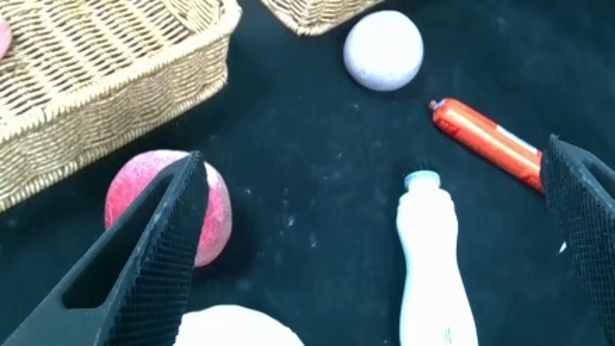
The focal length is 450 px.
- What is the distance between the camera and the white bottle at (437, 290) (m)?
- about 0.276 m
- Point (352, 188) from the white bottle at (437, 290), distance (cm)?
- about 9.7 cm
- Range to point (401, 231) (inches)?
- about 12.1 in
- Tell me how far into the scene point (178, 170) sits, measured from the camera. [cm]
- about 11.3 cm
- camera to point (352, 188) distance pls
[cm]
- about 33.3 cm
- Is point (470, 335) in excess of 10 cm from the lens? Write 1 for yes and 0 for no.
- 1
